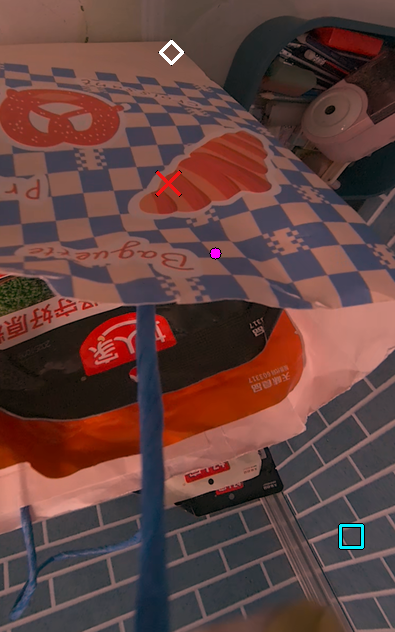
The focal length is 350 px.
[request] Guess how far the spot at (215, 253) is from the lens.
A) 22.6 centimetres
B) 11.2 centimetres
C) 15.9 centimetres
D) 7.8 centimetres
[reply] B)
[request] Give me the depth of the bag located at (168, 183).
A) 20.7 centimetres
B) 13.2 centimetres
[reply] B)
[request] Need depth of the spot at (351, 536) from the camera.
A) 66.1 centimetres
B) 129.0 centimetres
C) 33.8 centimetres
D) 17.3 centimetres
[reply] A)
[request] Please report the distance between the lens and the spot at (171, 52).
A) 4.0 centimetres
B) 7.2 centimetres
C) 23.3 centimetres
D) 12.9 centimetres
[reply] C)
